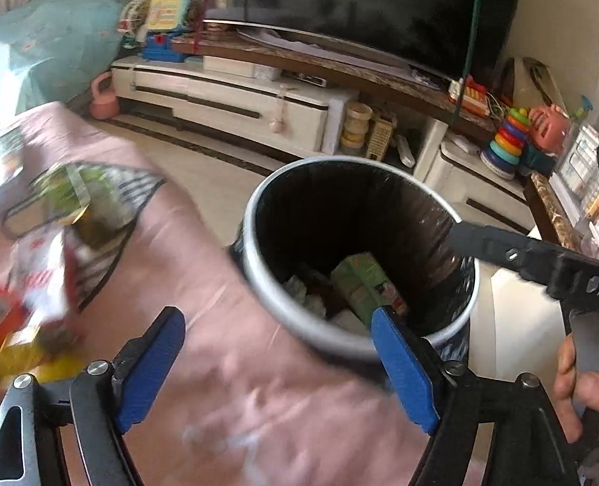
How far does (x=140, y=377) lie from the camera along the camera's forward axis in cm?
7.1

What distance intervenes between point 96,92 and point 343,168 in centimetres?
154.3

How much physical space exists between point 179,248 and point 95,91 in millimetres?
1542

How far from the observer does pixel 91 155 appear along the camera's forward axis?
0.27 metres

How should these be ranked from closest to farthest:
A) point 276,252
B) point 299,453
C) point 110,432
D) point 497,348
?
point 110,432, point 299,453, point 276,252, point 497,348

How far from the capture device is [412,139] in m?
1.13

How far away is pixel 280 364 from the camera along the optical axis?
0.542 feet

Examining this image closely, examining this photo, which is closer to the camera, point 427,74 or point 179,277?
point 179,277

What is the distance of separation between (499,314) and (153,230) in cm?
84.4

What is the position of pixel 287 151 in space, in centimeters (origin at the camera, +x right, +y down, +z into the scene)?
(-4.2, -34.9, 108.4)

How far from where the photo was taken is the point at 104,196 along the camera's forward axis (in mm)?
219

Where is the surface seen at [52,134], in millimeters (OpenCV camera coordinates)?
(-357, -157, 292)

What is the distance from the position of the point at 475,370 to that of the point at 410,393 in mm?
709

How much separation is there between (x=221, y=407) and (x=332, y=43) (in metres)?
1.17

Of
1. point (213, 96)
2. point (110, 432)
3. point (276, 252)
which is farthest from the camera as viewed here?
point (213, 96)

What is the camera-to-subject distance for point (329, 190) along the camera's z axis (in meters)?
0.30

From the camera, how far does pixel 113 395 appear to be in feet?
0.20

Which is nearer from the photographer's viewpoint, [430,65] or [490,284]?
[490,284]

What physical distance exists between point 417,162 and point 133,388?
1.14 meters

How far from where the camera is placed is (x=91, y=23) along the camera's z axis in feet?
2.88

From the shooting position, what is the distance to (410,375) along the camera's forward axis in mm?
80

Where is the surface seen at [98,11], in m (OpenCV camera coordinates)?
(-1.012, -1.204, 0.877)

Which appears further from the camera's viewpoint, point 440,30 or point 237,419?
point 440,30
